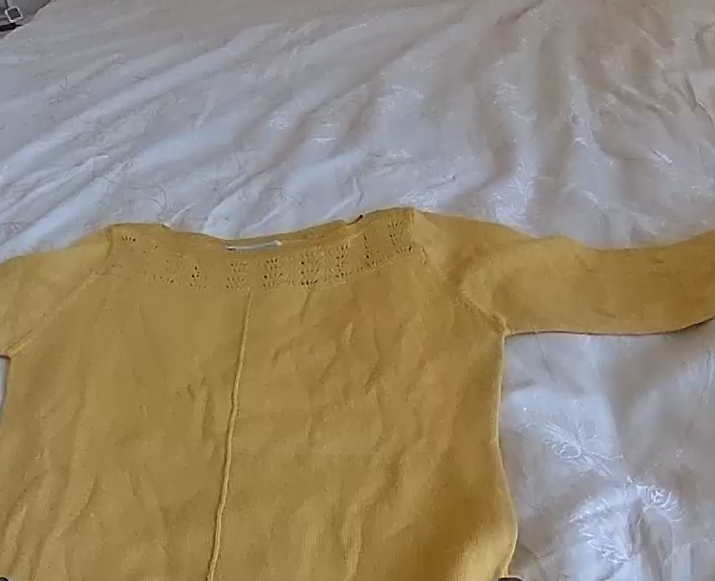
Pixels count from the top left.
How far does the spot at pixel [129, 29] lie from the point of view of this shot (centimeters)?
It's about 127.5 cm away.
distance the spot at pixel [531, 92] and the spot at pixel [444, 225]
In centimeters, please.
About 39.2 cm.
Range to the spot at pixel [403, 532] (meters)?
That's 0.416 m.
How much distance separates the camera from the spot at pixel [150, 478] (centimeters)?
Approximately 45.8 cm.
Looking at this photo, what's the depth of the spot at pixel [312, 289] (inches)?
Maybe 24.0 in.
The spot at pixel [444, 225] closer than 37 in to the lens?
yes
